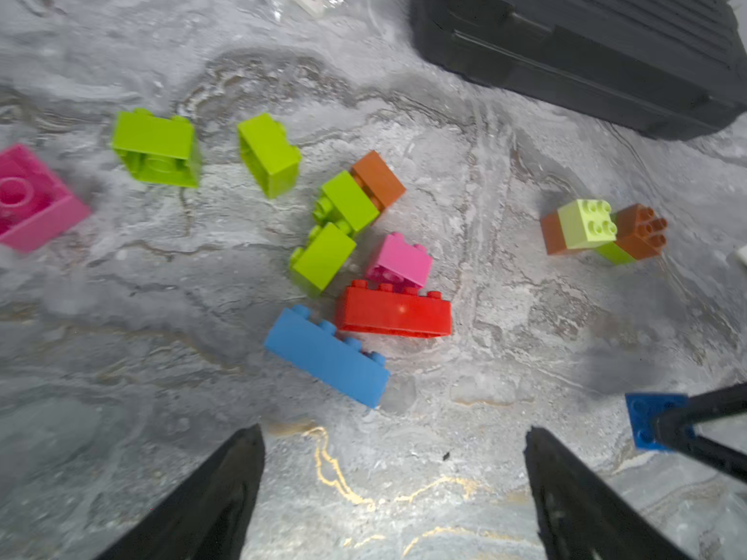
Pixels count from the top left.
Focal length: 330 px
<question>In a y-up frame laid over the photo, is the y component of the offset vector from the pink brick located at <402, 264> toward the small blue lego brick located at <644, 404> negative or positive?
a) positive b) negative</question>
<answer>b</answer>
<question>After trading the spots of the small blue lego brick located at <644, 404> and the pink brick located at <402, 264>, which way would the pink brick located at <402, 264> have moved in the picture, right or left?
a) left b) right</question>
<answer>b</answer>
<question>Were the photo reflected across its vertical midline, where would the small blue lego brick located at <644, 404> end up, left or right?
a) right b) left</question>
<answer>b</answer>
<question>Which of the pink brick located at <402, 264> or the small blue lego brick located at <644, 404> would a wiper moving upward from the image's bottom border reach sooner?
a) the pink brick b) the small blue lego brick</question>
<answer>b</answer>
